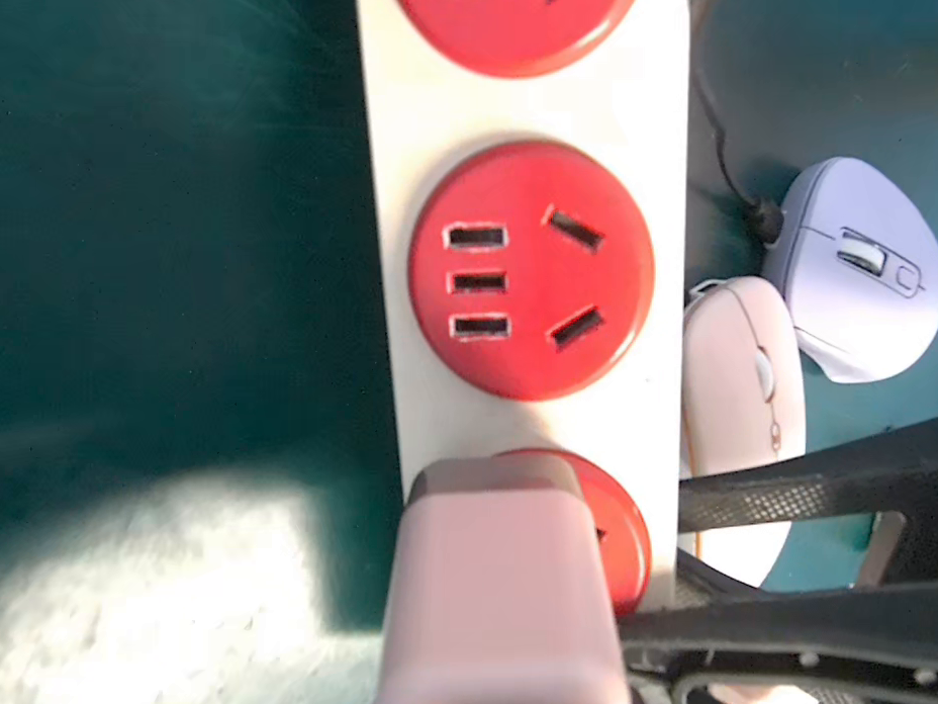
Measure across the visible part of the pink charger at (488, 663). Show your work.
Real size ≈ 2.3 cm
Endpoints: (382, 663), (623, 663)
Size in pixels = 623 - 382 = 241 px
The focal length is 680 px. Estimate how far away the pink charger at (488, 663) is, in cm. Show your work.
Depth = focal length · real size / size in pixels = 680 · 2.3 / 241 = 6.5 cm
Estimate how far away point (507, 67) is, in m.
0.08
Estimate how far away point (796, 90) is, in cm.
21.7
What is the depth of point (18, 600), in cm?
10.1
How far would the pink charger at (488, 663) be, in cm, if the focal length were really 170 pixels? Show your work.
Depth = focal length · real size / size in pixels = 170 · 2.3 / 241 = 1.6 cm
